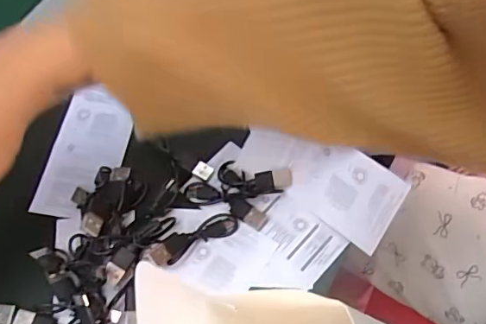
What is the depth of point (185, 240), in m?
0.321
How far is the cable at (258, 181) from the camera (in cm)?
34.5
